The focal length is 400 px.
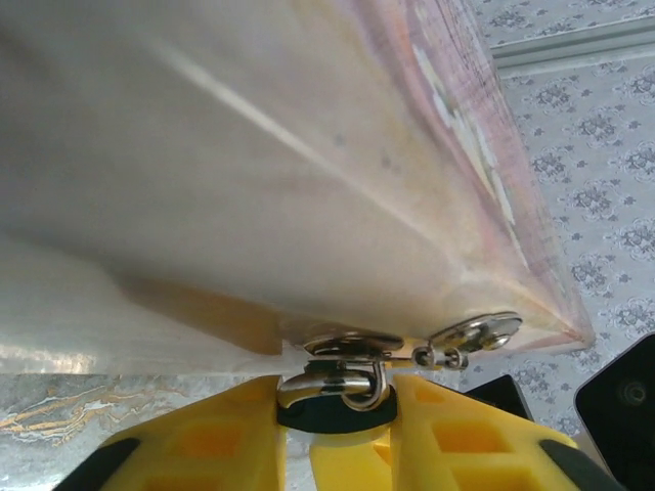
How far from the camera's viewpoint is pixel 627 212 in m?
0.594

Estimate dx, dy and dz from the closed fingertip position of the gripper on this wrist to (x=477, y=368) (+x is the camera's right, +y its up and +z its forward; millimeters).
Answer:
(244, -173, 585)

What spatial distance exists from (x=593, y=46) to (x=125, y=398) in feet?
2.525

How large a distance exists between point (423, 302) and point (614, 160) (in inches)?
27.28

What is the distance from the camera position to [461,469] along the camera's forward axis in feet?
0.188

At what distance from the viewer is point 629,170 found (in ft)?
1.960

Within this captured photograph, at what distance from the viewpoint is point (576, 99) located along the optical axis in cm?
64.5

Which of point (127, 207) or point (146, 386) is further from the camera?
point (146, 386)

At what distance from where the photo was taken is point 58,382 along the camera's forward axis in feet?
0.475

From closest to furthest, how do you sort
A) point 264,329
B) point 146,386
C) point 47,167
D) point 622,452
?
point 47,167, point 264,329, point 622,452, point 146,386

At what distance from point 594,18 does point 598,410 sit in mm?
674

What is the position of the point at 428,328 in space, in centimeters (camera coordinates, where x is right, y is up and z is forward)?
(2.0, -1.7, 8.3)

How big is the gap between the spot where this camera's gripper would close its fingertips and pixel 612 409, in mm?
102

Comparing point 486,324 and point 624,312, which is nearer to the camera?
point 486,324

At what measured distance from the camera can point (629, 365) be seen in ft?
0.428

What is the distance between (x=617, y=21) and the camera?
0.592 m

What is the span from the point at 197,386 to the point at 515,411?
146 mm

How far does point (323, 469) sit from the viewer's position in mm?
109

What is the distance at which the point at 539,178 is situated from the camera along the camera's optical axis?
662 mm

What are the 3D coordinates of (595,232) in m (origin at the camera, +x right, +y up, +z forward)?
(0.405, 0.021, 0.613)

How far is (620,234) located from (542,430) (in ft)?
2.179

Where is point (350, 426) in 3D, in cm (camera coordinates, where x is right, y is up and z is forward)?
(0.4, -3.6, 8.0)

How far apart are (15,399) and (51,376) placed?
0.038ft

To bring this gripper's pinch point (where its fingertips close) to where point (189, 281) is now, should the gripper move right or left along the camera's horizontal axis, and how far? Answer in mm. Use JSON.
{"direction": "left", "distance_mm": 23}

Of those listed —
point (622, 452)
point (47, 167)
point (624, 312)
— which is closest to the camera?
point (47, 167)

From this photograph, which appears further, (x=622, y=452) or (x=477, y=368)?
(x=477, y=368)

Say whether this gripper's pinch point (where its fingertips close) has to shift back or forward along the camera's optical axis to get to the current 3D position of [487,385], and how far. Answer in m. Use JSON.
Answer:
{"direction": "forward", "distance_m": 0.081}
